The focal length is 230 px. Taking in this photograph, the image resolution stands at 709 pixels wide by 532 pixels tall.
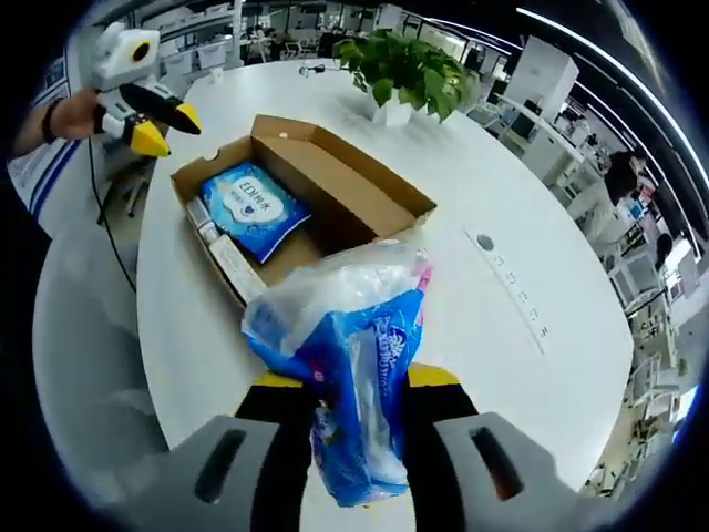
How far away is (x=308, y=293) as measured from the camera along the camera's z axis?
0.083 metres

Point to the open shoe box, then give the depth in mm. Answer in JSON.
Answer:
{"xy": [332, 183], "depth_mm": 308}

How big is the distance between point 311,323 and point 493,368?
31.4 centimetres

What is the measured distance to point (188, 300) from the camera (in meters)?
0.254

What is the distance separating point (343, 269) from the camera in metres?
0.087

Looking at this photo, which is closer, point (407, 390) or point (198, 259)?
point (407, 390)

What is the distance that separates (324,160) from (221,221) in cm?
19.8

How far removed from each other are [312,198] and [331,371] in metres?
0.254

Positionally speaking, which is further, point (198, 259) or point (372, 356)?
point (198, 259)

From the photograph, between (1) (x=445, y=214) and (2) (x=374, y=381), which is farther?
(1) (x=445, y=214)

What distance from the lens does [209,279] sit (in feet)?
0.904

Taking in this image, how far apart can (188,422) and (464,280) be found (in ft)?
1.436

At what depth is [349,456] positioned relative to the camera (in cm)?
6.6

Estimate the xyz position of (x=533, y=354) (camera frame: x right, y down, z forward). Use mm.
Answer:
(298, 155, 283)

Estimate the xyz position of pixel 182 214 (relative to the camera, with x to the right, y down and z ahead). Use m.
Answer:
(-0.306, -0.084, 0.323)

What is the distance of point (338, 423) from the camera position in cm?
7.2

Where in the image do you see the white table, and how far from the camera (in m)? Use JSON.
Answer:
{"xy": [487, 333], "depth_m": 0.296}

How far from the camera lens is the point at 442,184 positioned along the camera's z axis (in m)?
0.465

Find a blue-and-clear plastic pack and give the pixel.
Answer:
[349, 366]

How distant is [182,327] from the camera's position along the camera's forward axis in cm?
23.4
